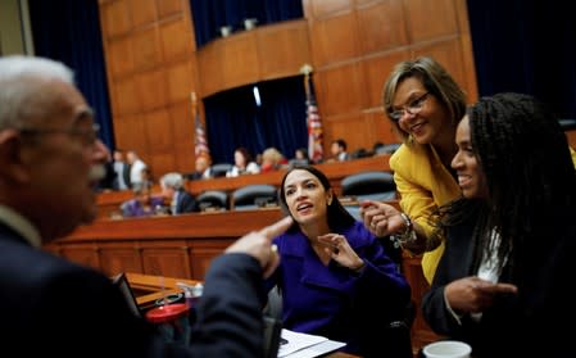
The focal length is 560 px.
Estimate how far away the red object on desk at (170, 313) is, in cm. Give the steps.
Edge pixels: (146, 318), (189, 307)
Physical size ≈ 14.0 cm
Size in pixels = √((189 − 146)² + (318 − 307)²) = 44 px
Distance = focal length × physical size ÷ size in pixels = 560 × 14.0 ÷ 44 = 178.2 cm
